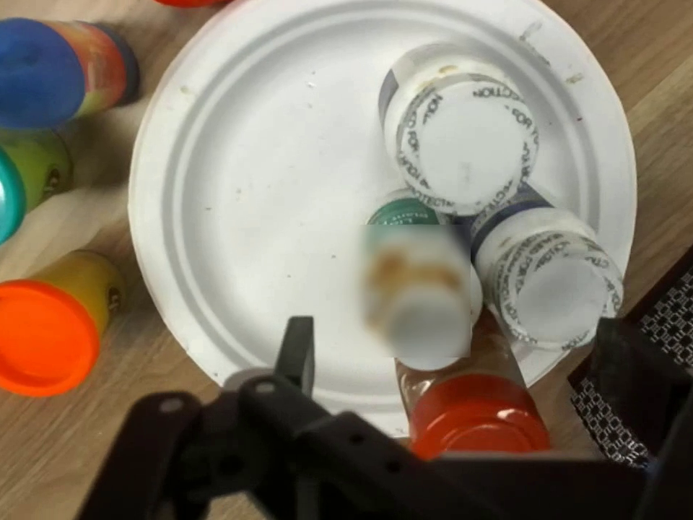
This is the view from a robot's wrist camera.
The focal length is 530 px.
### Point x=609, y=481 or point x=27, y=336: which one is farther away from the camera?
Point x=27, y=336.

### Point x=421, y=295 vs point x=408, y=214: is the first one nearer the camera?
Yes.

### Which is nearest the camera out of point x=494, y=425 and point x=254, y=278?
Point x=494, y=425.

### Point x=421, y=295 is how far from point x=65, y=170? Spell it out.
Seventeen centimetres.

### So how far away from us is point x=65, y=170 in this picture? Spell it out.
Twenty-three centimetres.

